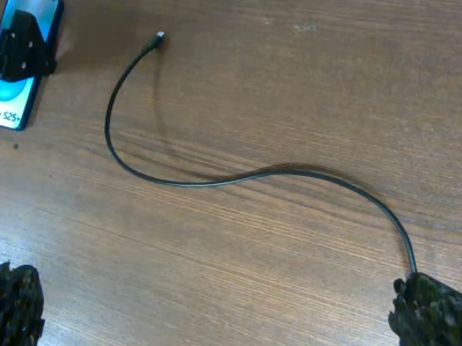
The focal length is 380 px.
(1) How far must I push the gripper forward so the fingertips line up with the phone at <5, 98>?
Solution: Roughly 0.332 meters.
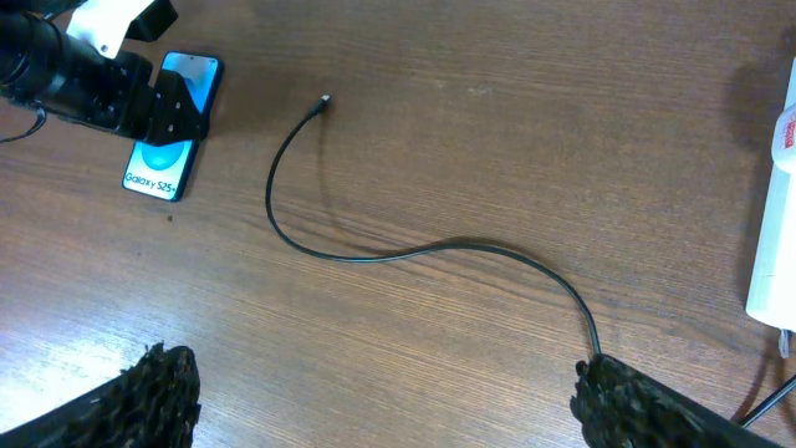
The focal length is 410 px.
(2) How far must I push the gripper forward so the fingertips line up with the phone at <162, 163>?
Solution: Roughly 0.332 meters.
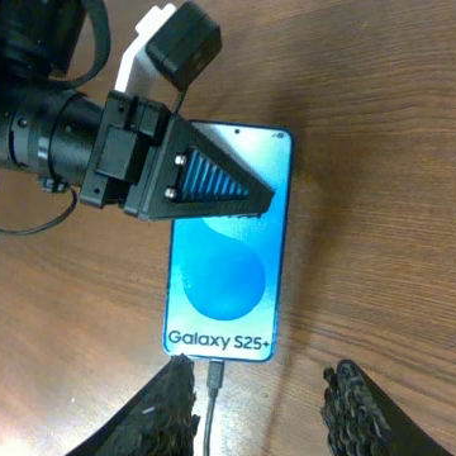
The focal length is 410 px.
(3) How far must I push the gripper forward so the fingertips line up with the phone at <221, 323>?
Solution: Roughly 0.153 meters.
